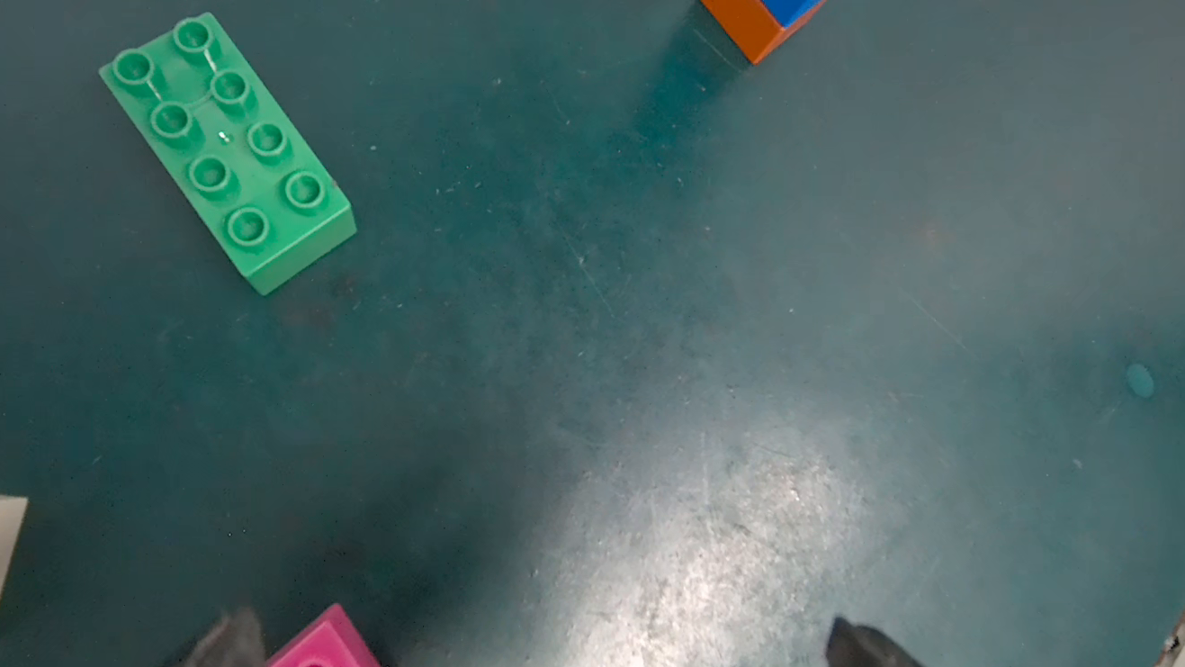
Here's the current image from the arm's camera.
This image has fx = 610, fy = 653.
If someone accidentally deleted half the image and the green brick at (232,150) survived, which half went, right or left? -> Right.
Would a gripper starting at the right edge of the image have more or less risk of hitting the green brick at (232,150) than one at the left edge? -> Less.
